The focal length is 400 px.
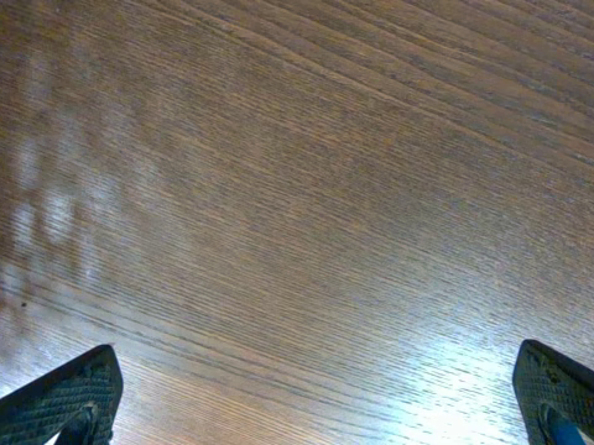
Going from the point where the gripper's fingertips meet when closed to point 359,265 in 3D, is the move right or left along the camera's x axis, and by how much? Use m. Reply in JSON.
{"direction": "right", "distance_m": 0.024}

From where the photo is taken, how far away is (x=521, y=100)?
5.79 inches

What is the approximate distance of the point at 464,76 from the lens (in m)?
0.148

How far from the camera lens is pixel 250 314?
0.204m

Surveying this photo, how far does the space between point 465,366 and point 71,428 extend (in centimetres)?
17.0

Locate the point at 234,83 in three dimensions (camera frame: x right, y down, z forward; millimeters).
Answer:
(-25, -57, 167)

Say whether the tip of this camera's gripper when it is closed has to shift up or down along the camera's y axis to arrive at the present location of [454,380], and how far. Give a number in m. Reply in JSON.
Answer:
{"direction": "down", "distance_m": 0.044}

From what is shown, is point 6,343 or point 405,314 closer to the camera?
point 405,314

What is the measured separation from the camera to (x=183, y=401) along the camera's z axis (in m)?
0.233

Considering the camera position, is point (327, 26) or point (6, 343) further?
point (6, 343)

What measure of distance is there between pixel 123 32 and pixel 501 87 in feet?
0.501

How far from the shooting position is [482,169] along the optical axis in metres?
0.158

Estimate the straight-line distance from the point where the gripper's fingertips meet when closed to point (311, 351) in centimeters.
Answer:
11.4

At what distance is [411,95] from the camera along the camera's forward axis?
0.154 metres

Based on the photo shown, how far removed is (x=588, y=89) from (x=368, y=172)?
0.285 ft

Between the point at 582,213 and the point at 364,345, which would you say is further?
the point at 364,345

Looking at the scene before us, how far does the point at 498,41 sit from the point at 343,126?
0.065 meters

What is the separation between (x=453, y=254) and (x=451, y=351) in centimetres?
5.1

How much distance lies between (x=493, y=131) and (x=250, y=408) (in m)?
0.188

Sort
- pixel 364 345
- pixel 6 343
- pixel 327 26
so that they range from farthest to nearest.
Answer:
1. pixel 6 343
2. pixel 364 345
3. pixel 327 26

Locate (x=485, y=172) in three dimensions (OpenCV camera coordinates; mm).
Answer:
(77, -20, 158)

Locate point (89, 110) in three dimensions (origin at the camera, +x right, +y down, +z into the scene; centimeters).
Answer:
(-9.2, -5.0, 18.3)

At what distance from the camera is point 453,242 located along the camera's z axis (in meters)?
0.171

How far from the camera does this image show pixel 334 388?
21.0cm

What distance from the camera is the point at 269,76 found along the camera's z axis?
0.163 m

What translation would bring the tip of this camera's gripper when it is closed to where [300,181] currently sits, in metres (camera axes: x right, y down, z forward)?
(-0.003, -0.052, 0.080)

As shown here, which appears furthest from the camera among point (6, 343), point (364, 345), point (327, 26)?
point (6, 343)
